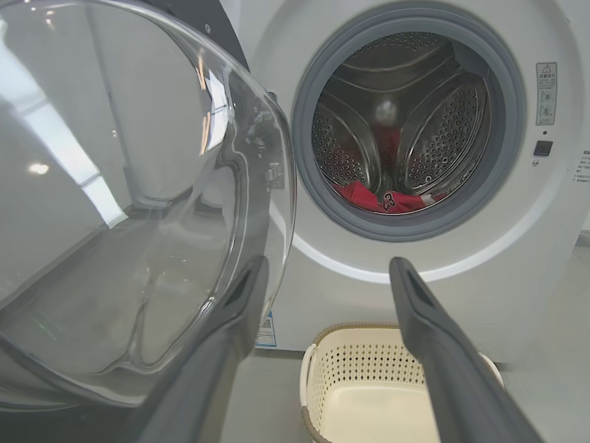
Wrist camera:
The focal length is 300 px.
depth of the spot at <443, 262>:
474mm
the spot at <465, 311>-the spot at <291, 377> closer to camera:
the spot at <465, 311>
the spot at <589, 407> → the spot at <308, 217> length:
625mm
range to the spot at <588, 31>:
283mm
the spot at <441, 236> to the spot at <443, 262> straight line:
49mm
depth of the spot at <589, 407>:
472mm
